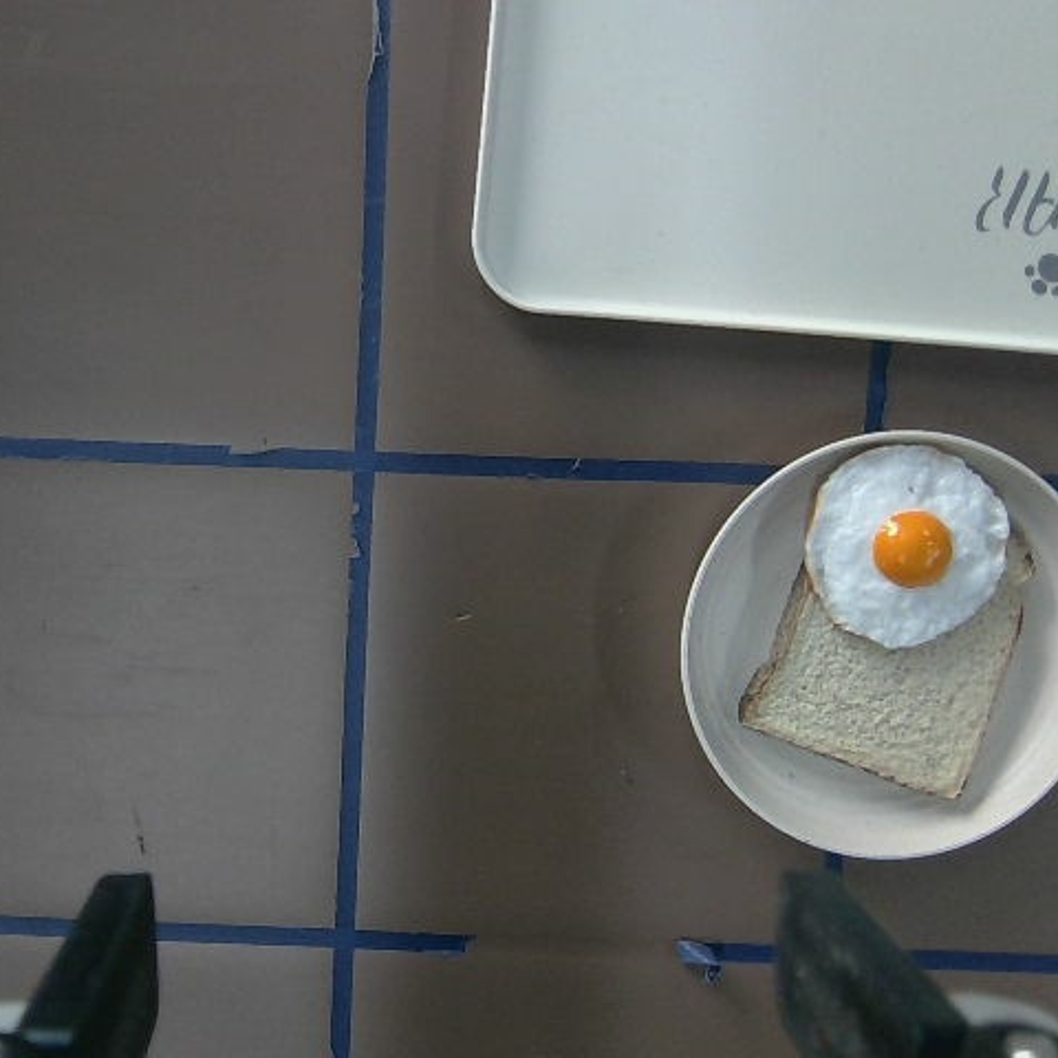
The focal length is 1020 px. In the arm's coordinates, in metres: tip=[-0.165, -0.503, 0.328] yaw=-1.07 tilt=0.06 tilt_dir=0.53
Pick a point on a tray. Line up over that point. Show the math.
Tray: at (854, 166)
Going straight down, the gripper lands at: (411, 615)
Gap right in the picture: about 0.208 m
Gap up in the picture: about 0.207 m
Picture right, in the arm's axes = (cos(yaw), sin(yaw)) = (cos(-1.07), sin(-1.07)) = (0.480, -0.877)
Picture up, in the arm's axes = (-sin(yaw), cos(yaw)) = (0.877, 0.480)
Move = gap right * picture right + gap up * picture up = 0.208 * (0.480, -0.877) + 0.207 * (0.877, 0.480) = (0.281, -0.083) m
Target = tip + move = (-0.165, -0.503) + (0.281, -0.083) = (0.116, -0.586) m
Length of the move = sqrt(0.281^2 + (-0.083)^2) = 0.293 m
Lined up already (within 0.02 m)? 0.293 >= 0.02, so no
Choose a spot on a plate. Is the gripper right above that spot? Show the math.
Plate: at (825, 803)
Going straight down, the gripper lands at: (411, 615)
Gap right in the picture: about 0.195 m
Gap up in the picture: about -0.092 m
Picture right, in the arm's axes = (cos(yaw), sin(yaw)) = (cos(-1.07), sin(-1.07)) = (0.480, -0.877)
Picture up, in the arm's axes = (-sin(yaw), cos(yaw)) = (0.877, 0.480)
Move = gap right * picture right + gap up * picture up = 0.195 * (0.480, -0.877) + (-0.092) * (0.877, 0.480) = (0.013, -0.215) m
Target = tip + move = (-0.165, -0.503) + (0.013, -0.215) = (-0.152, -0.718) m
Length of the move = sqrt(0.013^2 + (-0.215)^2) = 0.215 m
Lined up (within 0.02 m)? 0.215 >= 0.02, so no
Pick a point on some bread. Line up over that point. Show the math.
Bread: at (898, 715)
Going straight down, the gripper lands at: (411, 615)
Gap right in the picture: about 0.226 m
Gap up in the picture: about -0.048 m
Picture right, in the arm's axes = (cos(yaw), sin(yaw)) = (cos(-1.07), sin(-1.07)) = (0.480, -0.877)
Picture up, in the arm's axes = (-sin(yaw), cos(yaw)) = (0.877, 0.480)
Move = gap right * picture right + gap up * picture up = 0.226 * (0.480, -0.877) + (-0.048) * (0.877, 0.480) = (0.066, -0.221) m
Target = tip + move = (-0.165, -0.503) + (0.066, -0.221) = (-0.099, -0.724) m
Length of the move = sqrt(0.066^2 + (-0.221)^2) = 0.231 m
Lined up already (within 0.02 m)? 0.231 >= 0.02, so no
